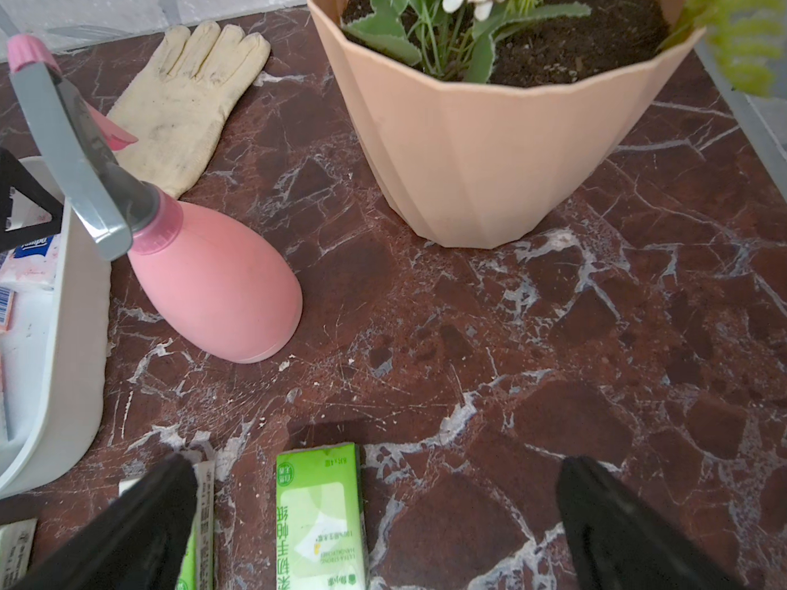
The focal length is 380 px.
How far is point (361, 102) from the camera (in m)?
0.188
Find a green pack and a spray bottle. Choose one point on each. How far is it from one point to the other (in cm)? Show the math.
Green pack: at (318, 510), depth ≈ 23.1 cm
Spray bottle: at (216, 278), depth ≈ 21.5 cm
Difference across the image ≈ 14.3 cm
Depth difference = 23.1 - 21.5 = 1.6 cm
Total distance = sqrt(difference across the image^2 + depth difference^2) = sqrt(14.3^2 + 1.6^2) = 14.4 cm
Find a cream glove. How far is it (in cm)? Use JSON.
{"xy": [174, 108], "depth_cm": 41.0}
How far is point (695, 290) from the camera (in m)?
0.284
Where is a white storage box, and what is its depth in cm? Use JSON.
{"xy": [53, 344], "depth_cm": 25.4}
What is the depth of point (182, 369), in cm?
30.6
